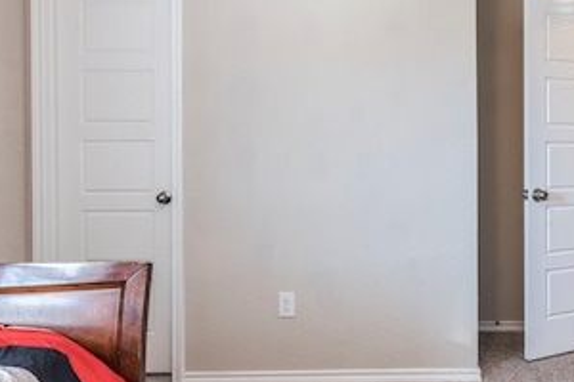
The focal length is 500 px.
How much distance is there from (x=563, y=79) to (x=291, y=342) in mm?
2026

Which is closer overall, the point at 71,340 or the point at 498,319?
the point at 71,340

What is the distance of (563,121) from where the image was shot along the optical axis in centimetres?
250

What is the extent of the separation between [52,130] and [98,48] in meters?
0.47

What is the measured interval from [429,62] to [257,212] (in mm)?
1132

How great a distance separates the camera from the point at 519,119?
9.71 feet

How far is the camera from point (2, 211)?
2.61 metres

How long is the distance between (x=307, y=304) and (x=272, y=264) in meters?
0.26

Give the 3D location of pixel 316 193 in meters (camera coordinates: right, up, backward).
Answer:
(0.17, -0.01, -2.48)

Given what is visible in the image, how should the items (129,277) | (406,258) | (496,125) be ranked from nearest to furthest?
(129,277)
(406,258)
(496,125)

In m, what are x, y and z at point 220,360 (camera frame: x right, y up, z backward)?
(-0.29, -0.83, -2.57)

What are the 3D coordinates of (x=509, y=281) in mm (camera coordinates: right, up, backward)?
(1462, -595, -3023)

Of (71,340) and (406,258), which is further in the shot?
(406,258)

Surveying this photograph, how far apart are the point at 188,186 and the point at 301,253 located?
642 mm

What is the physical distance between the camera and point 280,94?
248 cm

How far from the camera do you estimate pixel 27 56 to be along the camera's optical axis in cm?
271

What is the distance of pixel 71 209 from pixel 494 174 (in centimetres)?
241

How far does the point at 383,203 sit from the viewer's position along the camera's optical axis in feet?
7.93

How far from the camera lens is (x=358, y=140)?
2.42 meters

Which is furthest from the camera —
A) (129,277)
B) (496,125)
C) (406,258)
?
(496,125)

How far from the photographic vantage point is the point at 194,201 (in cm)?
257

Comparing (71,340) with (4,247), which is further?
(4,247)

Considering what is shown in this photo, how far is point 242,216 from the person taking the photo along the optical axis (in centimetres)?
254
